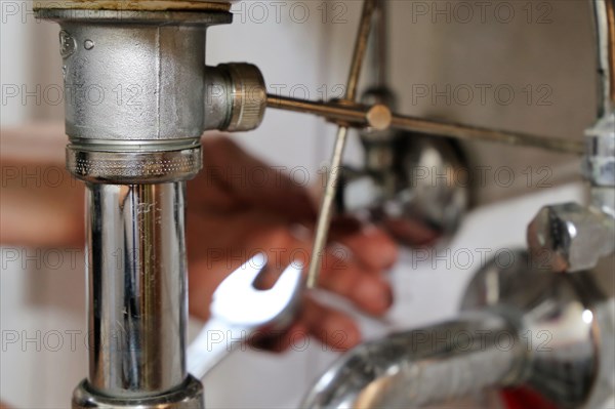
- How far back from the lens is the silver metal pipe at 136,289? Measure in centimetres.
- Around 39.5 cm
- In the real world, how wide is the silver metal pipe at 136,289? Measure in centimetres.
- Around 3.0 cm
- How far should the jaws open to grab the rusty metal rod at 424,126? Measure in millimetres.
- Around 5 mm
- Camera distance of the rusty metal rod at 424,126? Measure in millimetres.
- Around 472 mm
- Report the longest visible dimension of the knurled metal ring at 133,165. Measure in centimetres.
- Around 4.0 cm
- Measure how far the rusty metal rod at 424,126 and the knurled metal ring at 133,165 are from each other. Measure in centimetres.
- Around 13.1 cm
